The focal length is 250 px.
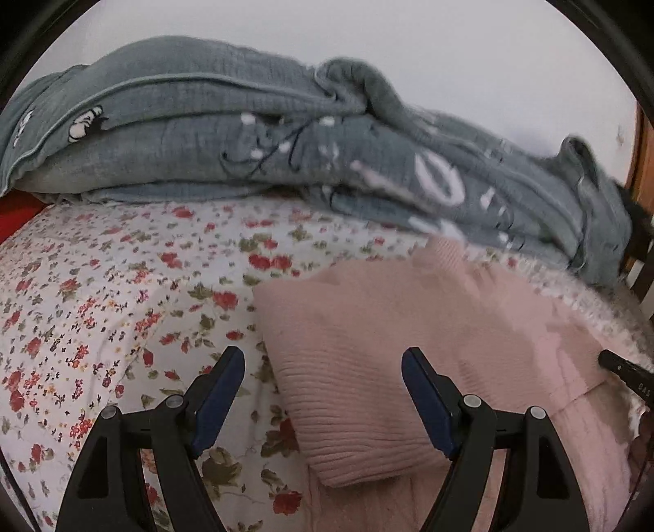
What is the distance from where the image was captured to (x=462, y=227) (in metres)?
0.34

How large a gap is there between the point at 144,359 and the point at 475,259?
385 mm

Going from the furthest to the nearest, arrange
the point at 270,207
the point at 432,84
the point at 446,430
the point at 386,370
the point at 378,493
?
the point at 432,84 > the point at 270,207 > the point at 386,370 > the point at 378,493 > the point at 446,430

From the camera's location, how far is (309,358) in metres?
0.13

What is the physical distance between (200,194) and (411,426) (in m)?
0.36

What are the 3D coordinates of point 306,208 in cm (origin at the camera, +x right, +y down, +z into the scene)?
(-2.2, -10.4, 33.5)

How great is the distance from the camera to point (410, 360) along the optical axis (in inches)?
3.99

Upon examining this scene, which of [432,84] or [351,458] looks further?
[432,84]

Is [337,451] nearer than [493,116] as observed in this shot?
Yes

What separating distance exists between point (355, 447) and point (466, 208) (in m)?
0.35

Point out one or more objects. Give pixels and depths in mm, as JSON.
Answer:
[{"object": "grey quilt", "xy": [245, 135], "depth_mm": 260}]

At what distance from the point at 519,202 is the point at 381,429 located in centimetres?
43.0

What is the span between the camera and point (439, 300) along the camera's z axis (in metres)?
0.20

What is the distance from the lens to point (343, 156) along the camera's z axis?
0.911 feet

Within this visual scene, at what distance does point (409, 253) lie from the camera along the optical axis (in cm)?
29.0

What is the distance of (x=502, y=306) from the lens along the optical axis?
0.717 feet

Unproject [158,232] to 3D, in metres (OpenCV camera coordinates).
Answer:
(-0.189, -0.059, 0.240)

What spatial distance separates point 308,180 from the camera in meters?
0.31
